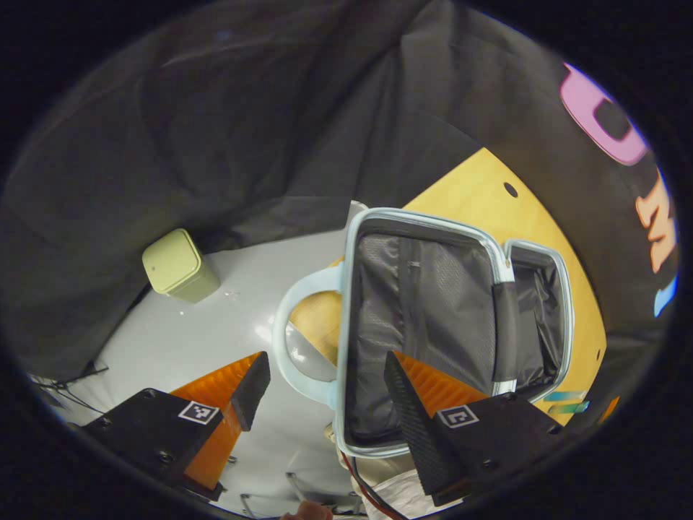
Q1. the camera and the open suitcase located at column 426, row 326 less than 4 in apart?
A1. No

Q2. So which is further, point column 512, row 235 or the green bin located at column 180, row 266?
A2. The green bin located at column 180, row 266

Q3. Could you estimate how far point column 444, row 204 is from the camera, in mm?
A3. 354 mm

